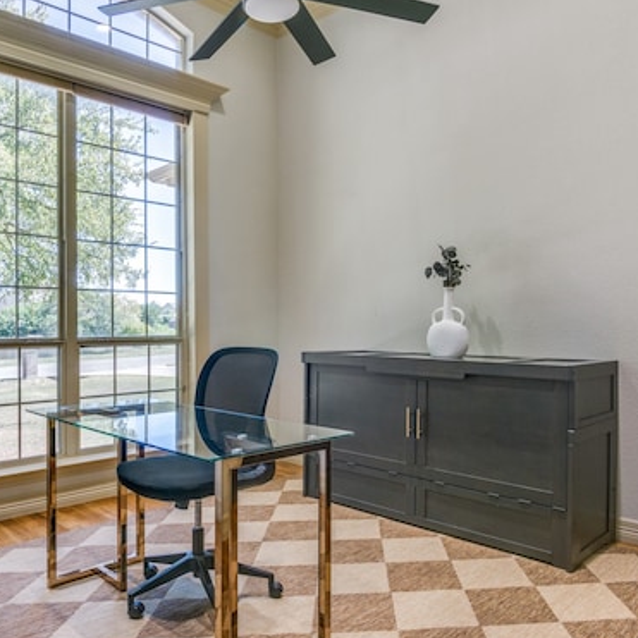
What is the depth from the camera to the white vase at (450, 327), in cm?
340.0
